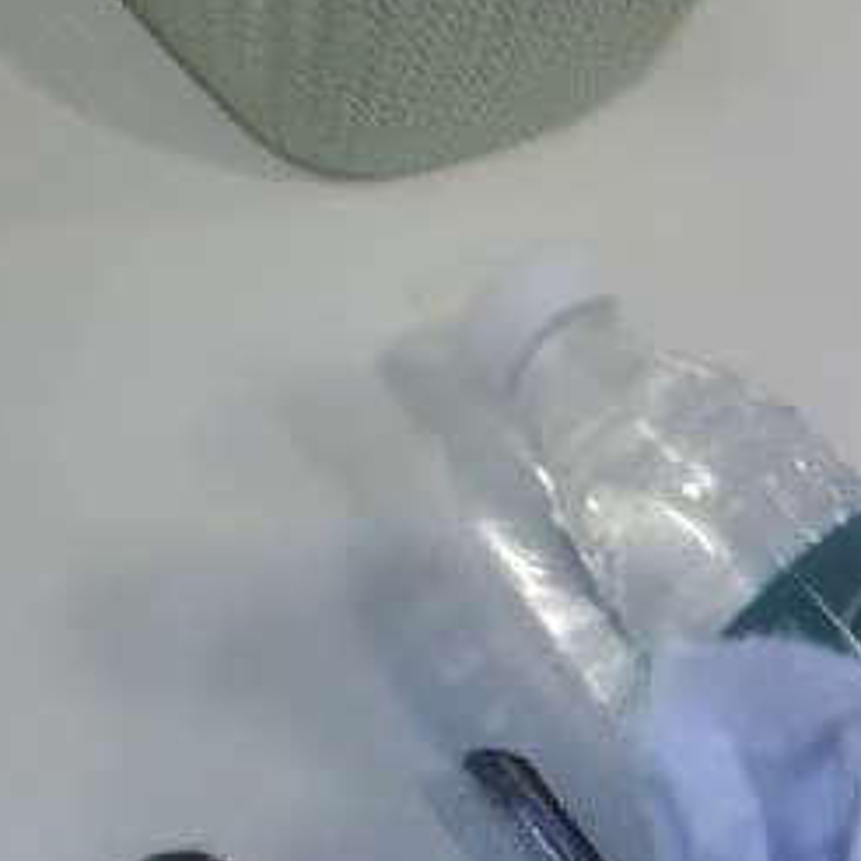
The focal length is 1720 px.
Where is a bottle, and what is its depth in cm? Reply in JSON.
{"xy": [712, 512], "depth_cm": 35.3}
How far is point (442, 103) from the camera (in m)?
0.411
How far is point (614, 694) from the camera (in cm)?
37.2
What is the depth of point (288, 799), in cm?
33.7
